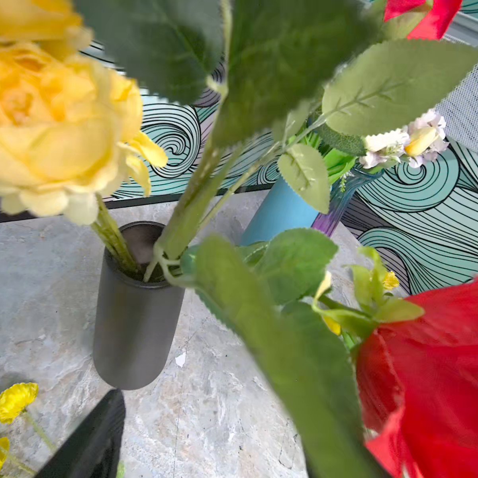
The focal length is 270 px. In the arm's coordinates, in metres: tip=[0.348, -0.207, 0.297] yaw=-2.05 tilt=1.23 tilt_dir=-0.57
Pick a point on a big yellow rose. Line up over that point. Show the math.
Big yellow rose: at (37, 118)
Going straight down, the gripper lands at: (145, 474)
Error right in the picture ≈ -0.066 m
Error up in the picture ≈ 0.046 m
Picture right, in the arm's axes = (cos(yaw), sin(yaw)) = (cos(-2.05), sin(-2.05)) = (-0.461, -0.887)
Picture up, in the arm's axes = (-sin(yaw), cos(yaw)) = (0.887, -0.461)
Move = error right × picture right + error up × picture up = -0.066 × (-0.461, -0.887) + 0.046 × (0.887, -0.461) = (0.071, 0.037) m
New position = tip + move = (0.348, -0.207) + (0.071, 0.037) = (0.419, -0.170) m
Length of the move = √(0.071² + 0.037²) = 0.080 m
Lined up to begin with (within 0.02 m)? 0.080 ≥ 0.02, so no
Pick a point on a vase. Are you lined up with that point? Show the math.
Vase: at (138, 307)
Going straight down, the gripper lands at: (145, 474)
Error right in the picture ≈ -0.036 m
Error up in the picture ≈ 0.085 m
Picture right, in the arm's axes = (cos(yaw), sin(yaw)) = (cos(-2.05), sin(-2.05)) = (-0.461, -0.887)
Picture up, in the arm's axes = (-sin(yaw), cos(yaw)) = (0.887, -0.461)
Move = error right × picture right + error up × picture up = -0.036 × (-0.461, -0.887) + 0.085 × (0.887, -0.461) = (0.092, -0.007) m
New position = tip + move = (0.348, -0.207) + (0.092, -0.007) = (0.440, -0.214) m
Length of the move = √(0.092² + (-0.007)²) = 0.092 m
Lined up (within 0.02 m)? 0.092 ≥ 0.02, so no
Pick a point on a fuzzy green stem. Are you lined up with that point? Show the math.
Fuzzy green stem: at (26, 415)
Going straight down, the gripper lands at: (145, 474)
Error right in the picture ≈ -0.142 m
Error up in the picture ≈ 0.045 m
Picture right, in the arm's axes = (cos(yaw), sin(yaw)) = (cos(-2.05), sin(-2.05)) = (-0.461, -0.887)
Picture up, in the arm's axes = (-sin(yaw), cos(yaw)) = (0.887, -0.461)
Move = error right × picture right + error up × picture up = -0.142 × (-0.461, -0.887) + 0.045 × (0.887, -0.461) = (0.105, 0.105) m
New position = tip + move = (0.348, -0.207) + (0.105, 0.105) = (0.453, -0.102) m
Length of the move = √(0.105² + 0.105²) = 0.148 m
Lined up (within 0.02 m)? 0.148 ≥ 0.02, so no
